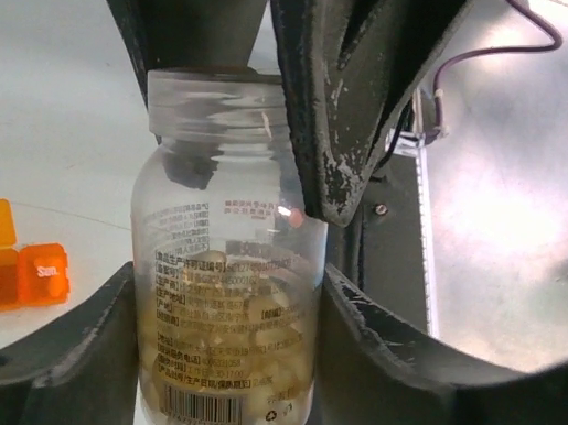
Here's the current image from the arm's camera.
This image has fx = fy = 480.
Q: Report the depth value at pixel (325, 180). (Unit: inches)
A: 4.0 inches.
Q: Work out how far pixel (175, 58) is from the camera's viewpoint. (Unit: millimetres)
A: 122 millimetres.
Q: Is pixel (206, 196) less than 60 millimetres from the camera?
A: No.
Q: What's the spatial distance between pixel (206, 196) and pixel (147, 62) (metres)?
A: 0.042 metres.
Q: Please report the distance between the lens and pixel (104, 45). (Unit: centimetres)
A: 42.0 centimetres.
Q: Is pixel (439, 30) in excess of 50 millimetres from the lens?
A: Yes.
